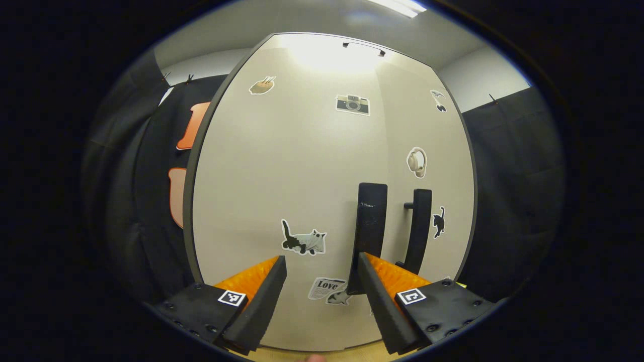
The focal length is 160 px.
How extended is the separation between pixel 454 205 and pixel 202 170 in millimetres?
419

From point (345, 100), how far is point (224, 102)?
203mm

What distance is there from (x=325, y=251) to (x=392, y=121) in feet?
0.800

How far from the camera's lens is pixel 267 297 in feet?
0.253

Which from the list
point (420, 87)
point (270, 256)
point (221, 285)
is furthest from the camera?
point (420, 87)

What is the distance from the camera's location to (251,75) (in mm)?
219

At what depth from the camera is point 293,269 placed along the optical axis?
7.01 inches

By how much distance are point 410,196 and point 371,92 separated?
0.702ft

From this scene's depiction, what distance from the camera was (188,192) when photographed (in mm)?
177

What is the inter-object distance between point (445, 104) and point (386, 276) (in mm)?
433

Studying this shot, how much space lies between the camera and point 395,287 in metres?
0.077

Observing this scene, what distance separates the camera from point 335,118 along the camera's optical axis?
219 millimetres

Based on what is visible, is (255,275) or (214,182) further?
(214,182)

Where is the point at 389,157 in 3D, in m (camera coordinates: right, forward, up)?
(0.098, 0.215, 0.042)

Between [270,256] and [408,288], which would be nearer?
[408,288]

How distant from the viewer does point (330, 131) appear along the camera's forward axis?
8.42 inches

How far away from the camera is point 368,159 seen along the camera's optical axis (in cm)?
21.1

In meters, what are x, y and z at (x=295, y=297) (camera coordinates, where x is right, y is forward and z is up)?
(-0.036, 0.170, -0.181)

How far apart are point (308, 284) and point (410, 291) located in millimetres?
156

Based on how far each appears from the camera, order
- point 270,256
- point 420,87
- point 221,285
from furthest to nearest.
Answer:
point 420,87
point 270,256
point 221,285

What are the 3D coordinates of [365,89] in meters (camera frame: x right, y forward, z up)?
(0.080, 0.238, 0.195)

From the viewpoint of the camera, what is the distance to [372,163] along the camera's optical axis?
0.691 feet
